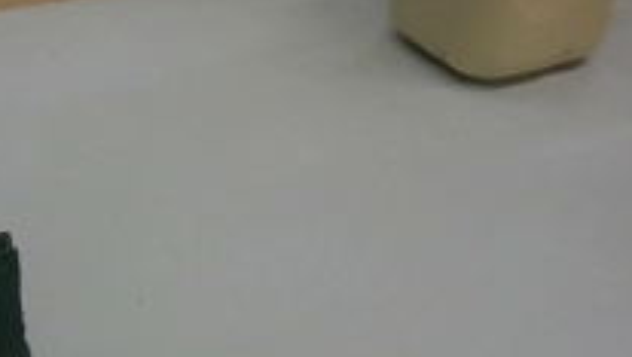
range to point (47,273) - 204 mm.
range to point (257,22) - 360 mm.
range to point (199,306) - 194 mm.
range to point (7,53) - 327 mm.
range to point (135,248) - 214 mm.
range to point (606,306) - 199 mm.
